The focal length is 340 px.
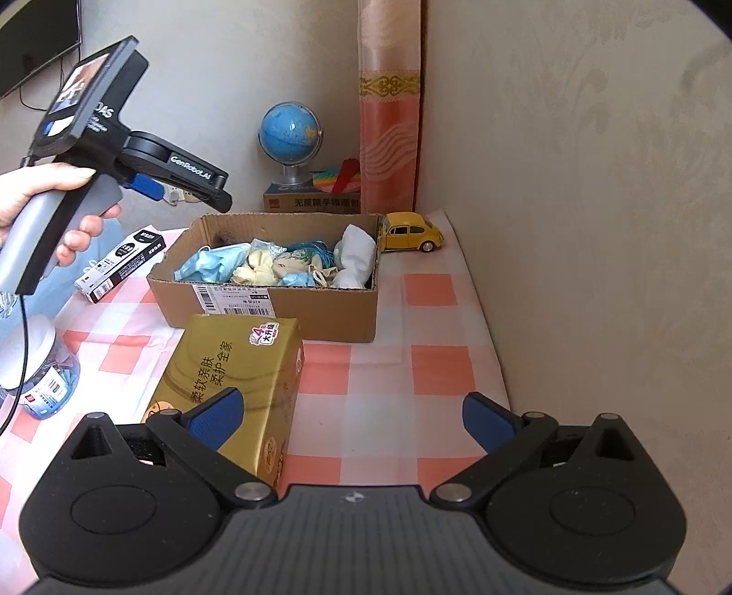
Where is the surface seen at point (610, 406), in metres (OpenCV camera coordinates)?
(0.133, 0.048, 0.137)

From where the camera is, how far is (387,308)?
357 millimetres

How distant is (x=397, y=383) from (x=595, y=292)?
177 mm

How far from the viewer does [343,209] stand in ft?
3.47

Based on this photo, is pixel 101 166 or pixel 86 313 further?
pixel 86 313

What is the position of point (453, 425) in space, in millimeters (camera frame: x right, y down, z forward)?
(76, 88, 253)

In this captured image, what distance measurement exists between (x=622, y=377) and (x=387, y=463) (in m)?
0.17

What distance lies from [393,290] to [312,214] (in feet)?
0.42

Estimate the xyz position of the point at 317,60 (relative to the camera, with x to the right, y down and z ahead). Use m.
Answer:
(-0.136, -0.871, 0.927)

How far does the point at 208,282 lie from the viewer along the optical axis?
28.9 centimetres

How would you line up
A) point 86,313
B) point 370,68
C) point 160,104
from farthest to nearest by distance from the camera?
point 160,104 > point 370,68 > point 86,313

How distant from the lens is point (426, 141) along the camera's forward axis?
0.70m

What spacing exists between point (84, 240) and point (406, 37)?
756 mm

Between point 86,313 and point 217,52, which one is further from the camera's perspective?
point 217,52

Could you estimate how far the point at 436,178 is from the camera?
610 mm

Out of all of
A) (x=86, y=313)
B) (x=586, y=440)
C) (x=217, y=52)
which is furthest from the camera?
(x=217, y=52)

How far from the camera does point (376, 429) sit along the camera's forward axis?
254mm

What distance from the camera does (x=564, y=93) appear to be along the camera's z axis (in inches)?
6.34

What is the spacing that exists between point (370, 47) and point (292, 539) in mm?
831

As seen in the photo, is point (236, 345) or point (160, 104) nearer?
point (236, 345)

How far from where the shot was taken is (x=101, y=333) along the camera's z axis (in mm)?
335

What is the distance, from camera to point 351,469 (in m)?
0.23

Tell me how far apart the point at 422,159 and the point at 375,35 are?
333mm
